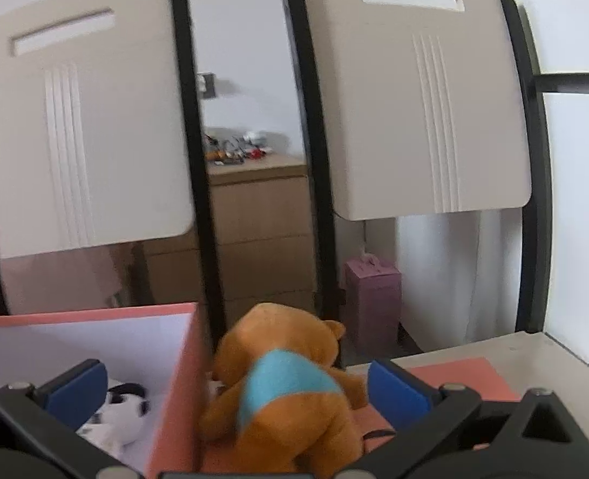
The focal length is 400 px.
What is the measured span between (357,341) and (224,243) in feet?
1.711

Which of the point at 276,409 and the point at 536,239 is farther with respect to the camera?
the point at 536,239

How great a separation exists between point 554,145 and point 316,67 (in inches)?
13.57

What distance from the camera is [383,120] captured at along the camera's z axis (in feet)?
1.458

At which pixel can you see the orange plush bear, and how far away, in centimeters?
[284, 394], 26.6 centimeters

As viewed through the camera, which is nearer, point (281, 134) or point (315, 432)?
point (315, 432)

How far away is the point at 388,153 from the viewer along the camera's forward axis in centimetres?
45.1

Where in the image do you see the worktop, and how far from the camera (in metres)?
(571, 382), 0.380 metres

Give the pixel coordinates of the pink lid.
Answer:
(457, 378)

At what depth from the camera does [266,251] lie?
0.947 metres

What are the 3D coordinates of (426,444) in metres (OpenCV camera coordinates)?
(0.026, 0.038, 0.067)

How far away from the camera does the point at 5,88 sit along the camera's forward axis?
0.386m

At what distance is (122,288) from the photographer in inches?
37.42

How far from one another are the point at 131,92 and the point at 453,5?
434 mm

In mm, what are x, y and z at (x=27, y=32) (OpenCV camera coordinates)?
(-325, -275, 380)

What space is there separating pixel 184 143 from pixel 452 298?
0.669 m

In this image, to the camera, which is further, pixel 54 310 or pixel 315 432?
pixel 54 310

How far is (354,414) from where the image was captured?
0.344 meters

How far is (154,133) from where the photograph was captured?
42.3 cm

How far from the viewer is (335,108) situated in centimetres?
43.4
